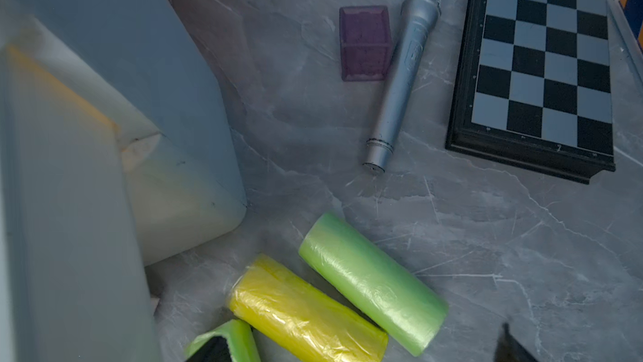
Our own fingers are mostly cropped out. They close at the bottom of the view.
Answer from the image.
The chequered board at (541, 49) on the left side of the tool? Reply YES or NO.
NO
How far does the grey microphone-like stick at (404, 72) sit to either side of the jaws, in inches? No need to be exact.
2 inches right
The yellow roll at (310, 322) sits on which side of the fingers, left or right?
Left
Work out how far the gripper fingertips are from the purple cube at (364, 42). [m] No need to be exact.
0.30 metres
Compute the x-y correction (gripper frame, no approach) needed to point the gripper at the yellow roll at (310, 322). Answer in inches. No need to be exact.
2 inches left / 5 inches down
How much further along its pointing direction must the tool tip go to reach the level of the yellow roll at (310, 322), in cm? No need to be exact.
11 centimetres
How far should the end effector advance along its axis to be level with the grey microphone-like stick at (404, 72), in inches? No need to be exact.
11 inches
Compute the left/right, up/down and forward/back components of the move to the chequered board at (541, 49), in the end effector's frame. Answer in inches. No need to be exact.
8 inches right / 2 inches up / 12 inches forward
